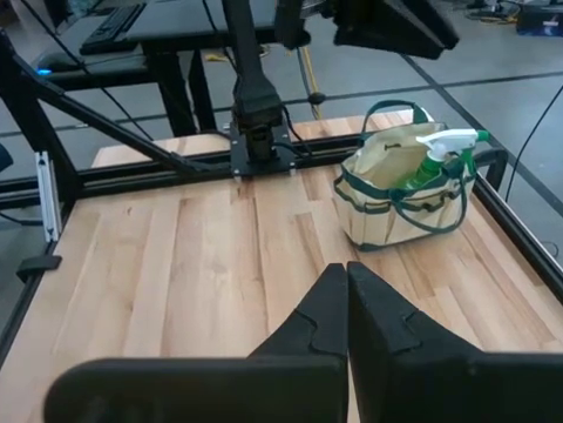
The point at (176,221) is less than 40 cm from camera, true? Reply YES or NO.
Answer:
NO
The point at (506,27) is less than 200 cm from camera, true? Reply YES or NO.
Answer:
NO
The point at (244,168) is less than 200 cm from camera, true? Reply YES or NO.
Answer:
YES
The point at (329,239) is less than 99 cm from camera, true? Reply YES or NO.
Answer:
YES
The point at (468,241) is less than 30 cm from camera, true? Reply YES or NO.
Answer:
NO
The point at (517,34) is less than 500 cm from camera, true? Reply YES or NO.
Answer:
YES
